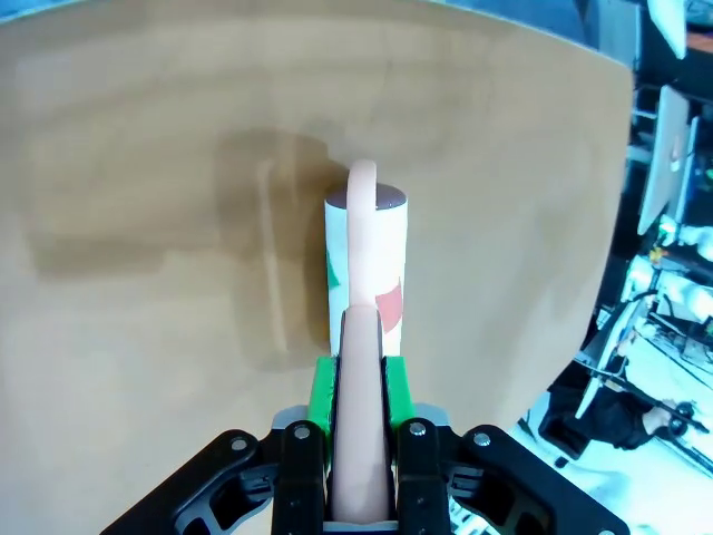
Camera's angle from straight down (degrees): 46
